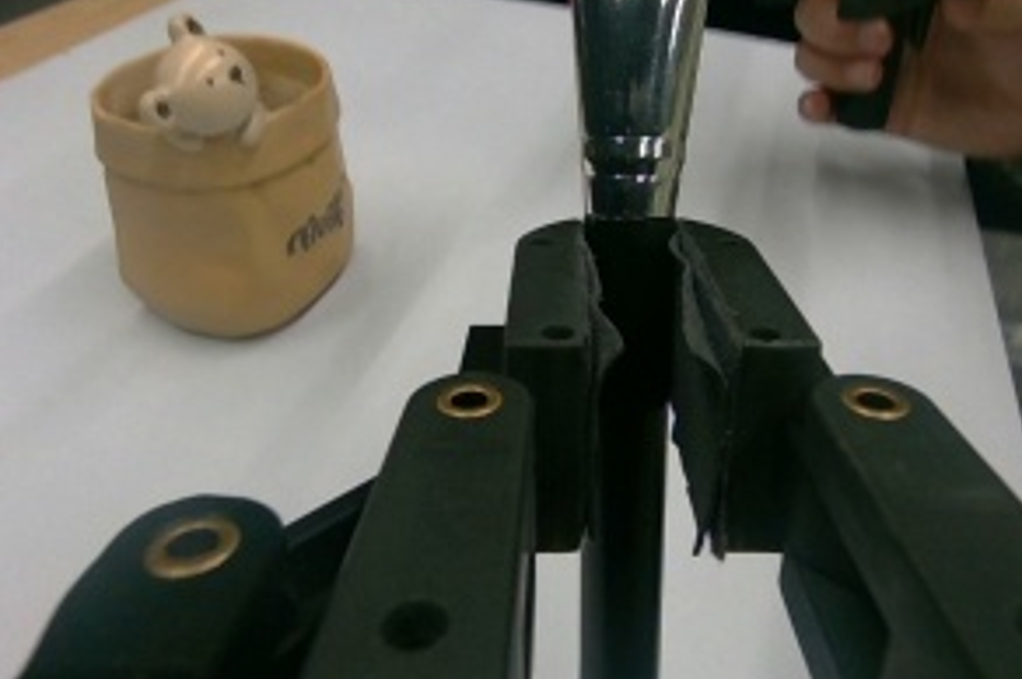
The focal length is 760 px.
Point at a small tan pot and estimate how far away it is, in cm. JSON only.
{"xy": [232, 211], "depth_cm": 23.9}
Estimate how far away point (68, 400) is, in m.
0.245
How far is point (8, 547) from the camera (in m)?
0.205
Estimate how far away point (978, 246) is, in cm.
35.4
